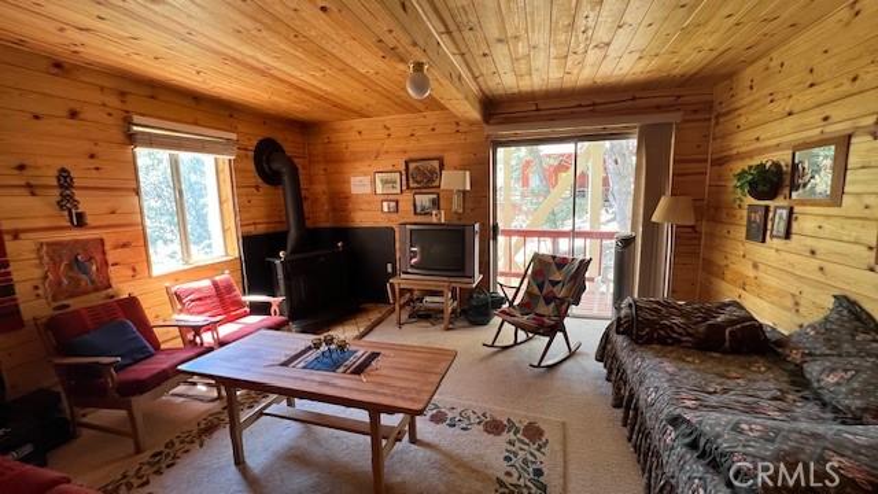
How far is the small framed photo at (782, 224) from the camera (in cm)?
238.3
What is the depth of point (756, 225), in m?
2.652
